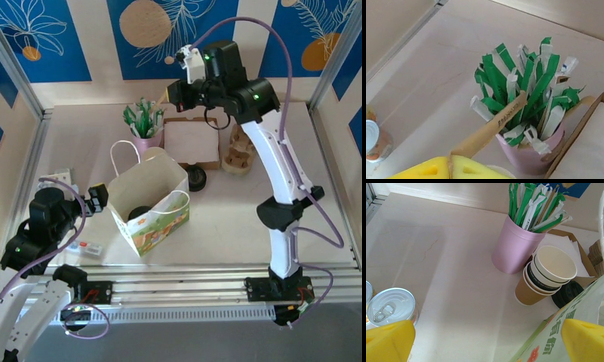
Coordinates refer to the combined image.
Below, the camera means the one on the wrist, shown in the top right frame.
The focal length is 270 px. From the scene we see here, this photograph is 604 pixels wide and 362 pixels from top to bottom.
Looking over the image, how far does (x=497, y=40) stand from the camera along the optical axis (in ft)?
2.192

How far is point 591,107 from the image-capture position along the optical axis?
1.617ft

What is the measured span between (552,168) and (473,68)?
0.928 ft

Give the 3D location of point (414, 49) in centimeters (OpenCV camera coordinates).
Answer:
(-19.1, -10.7, 71.7)

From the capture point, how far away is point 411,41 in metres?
0.735

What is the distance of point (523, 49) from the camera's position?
0.369 m

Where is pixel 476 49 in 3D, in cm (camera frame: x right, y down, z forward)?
(-2.1, -9.9, 66.8)

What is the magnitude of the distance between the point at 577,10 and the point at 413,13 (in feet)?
1.552

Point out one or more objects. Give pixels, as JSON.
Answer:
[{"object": "thin tan stick", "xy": [493, 125]}]

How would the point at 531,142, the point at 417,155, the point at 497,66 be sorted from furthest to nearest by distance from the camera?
the point at 417,155
the point at 497,66
the point at 531,142

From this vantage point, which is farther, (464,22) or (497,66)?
(464,22)

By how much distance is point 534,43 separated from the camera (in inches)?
25.13

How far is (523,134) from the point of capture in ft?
1.094

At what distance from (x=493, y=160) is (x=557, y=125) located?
0.190 metres

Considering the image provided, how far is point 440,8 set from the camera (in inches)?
31.79

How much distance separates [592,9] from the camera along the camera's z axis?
558mm

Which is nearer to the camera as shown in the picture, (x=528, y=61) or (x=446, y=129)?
(x=528, y=61)

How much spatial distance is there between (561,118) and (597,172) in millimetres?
183
